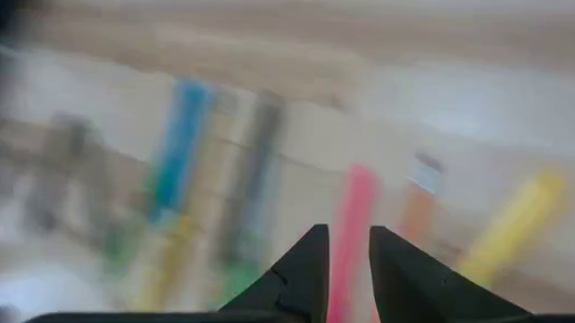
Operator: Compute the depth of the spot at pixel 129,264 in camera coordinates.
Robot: 33.4cm
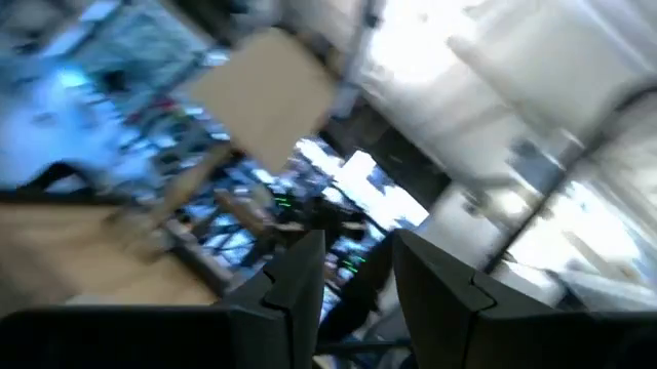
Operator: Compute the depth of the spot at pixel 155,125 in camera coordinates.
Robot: 291.2cm
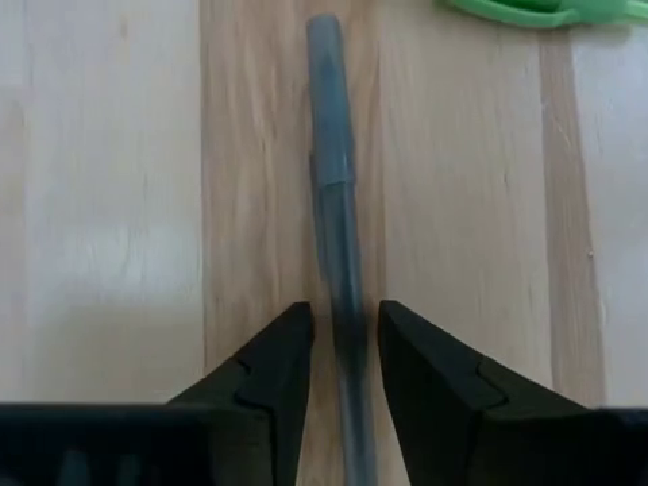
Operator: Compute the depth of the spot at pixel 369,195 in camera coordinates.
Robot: 9.8cm
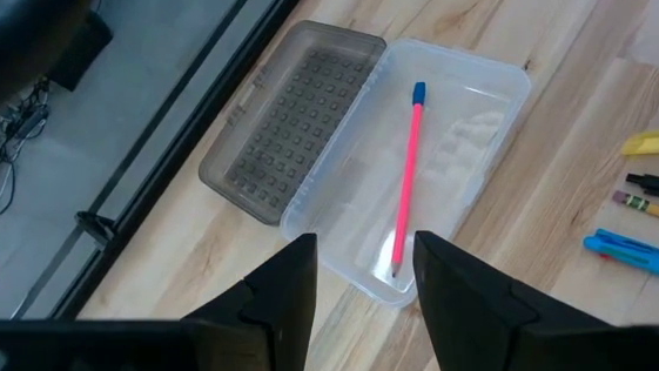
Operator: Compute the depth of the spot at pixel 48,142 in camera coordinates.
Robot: 245.1cm
